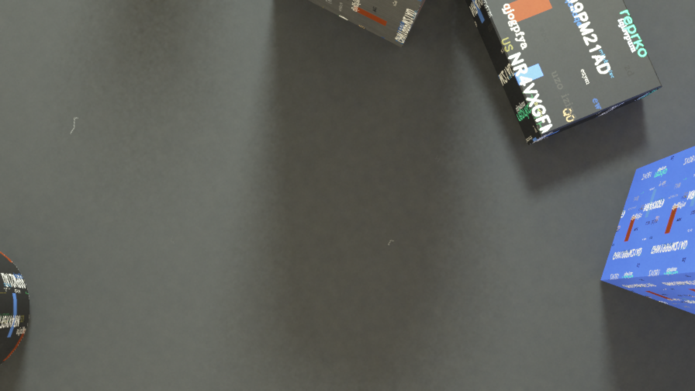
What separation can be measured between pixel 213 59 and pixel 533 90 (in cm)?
15.9

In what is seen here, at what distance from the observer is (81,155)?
1.602 feet

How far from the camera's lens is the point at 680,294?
0.448 meters

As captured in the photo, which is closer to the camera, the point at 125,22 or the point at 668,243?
the point at 668,243

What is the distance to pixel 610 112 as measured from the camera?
506 millimetres

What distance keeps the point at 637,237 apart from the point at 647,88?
74mm

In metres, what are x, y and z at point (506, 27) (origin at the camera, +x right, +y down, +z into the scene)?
(0.077, -0.081, 0.479)

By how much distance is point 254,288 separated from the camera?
486mm

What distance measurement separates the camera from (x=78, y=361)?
1.565 feet

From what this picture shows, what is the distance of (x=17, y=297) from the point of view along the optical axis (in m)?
0.454

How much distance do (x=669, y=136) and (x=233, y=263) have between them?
0.231m

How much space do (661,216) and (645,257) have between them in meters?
0.019

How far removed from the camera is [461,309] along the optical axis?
19.31 inches

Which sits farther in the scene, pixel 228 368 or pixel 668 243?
pixel 228 368

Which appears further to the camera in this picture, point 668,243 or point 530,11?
point 530,11

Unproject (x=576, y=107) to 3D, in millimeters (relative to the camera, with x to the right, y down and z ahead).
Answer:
(111, -42, 477)

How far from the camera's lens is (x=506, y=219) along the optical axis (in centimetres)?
49.7

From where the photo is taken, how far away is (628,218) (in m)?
0.486

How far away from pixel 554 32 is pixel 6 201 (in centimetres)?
28.0

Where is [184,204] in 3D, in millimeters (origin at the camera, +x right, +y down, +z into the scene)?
(-81, 4, 488)

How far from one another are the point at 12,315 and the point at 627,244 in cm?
28.8
